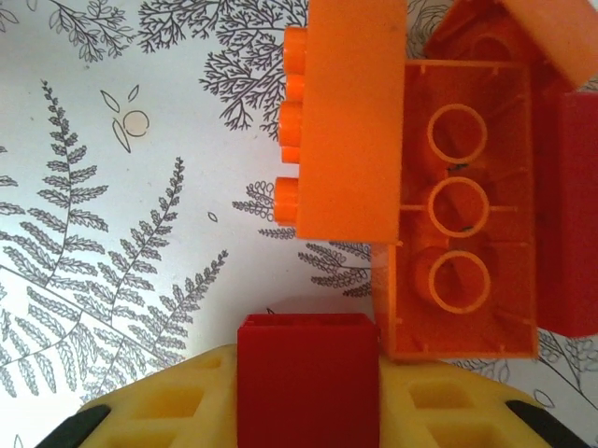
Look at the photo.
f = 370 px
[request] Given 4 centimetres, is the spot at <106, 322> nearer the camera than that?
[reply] No.
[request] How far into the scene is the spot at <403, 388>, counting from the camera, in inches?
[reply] I'd estimate 2.7 inches.
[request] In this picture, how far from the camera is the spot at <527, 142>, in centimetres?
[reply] Somewhere near 7.6 centimetres.
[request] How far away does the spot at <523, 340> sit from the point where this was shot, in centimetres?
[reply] That's 7.5 centimetres.
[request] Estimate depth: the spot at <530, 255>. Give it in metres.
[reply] Depth: 0.074 metres.
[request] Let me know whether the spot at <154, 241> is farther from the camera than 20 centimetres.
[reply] No.
